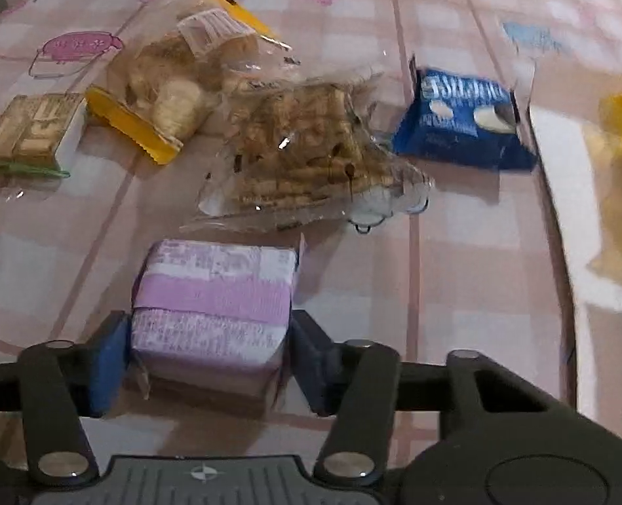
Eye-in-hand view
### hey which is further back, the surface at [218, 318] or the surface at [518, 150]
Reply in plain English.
Comparing the surface at [218, 318] with the surface at [518, 150], the object at greater depth is the surface at [518, 150].

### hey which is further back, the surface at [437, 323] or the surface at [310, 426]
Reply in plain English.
Comparing the surface at [437, 323] with the surface at [310, 426], the object at greater depth is the surface at [437, 323].

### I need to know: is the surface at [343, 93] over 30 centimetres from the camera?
no

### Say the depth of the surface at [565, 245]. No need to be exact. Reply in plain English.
From the look of it, the surface at [565, 245] is 19 centimetres from the camera.

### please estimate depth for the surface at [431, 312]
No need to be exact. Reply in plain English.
The surface at [431, 312] is at a depth of 18 centimetres.

